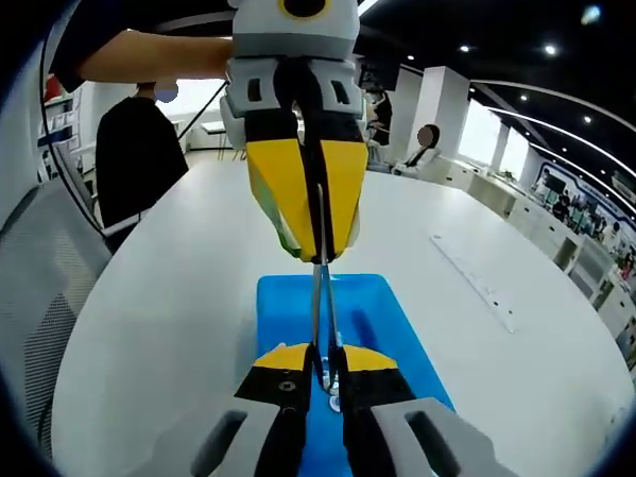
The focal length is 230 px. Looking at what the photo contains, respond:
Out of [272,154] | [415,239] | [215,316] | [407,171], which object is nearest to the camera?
[272,154]

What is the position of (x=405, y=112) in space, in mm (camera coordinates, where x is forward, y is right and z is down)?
(3762, 1717, -2568)

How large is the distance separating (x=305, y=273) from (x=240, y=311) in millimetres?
100

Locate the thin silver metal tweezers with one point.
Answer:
[321,292]

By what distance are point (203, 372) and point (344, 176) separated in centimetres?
18.9

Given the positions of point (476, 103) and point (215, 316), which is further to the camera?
point (476, 103)

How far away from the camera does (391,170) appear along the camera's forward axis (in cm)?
203.7

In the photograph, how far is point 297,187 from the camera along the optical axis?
79 millimetres

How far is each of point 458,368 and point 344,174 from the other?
9.30 inches

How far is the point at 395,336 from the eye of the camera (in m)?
0.178

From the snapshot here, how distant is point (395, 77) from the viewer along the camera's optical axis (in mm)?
1385

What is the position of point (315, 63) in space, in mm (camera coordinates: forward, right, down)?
(111, -3, -111)

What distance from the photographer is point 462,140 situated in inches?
145.04

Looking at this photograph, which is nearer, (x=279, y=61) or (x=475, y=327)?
(x=279, y=61)

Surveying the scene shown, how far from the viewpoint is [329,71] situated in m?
0.110

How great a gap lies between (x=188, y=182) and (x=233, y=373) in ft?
1.701

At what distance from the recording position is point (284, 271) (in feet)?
0.932

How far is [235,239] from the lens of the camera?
0.327 metres
